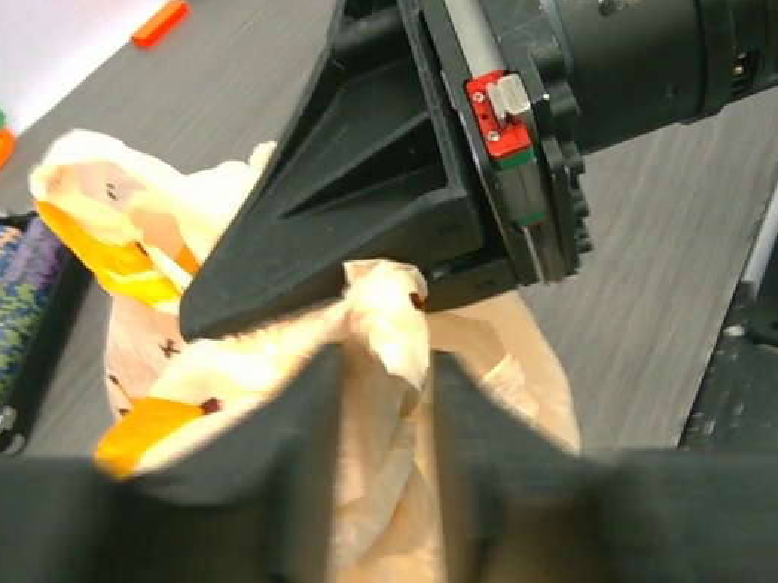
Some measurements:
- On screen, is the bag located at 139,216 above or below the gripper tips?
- Above
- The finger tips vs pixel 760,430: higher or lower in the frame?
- Higher
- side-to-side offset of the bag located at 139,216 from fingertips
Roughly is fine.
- Left by 6 centimetres
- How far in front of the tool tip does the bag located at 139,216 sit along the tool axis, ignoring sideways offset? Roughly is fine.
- 4 centimetres
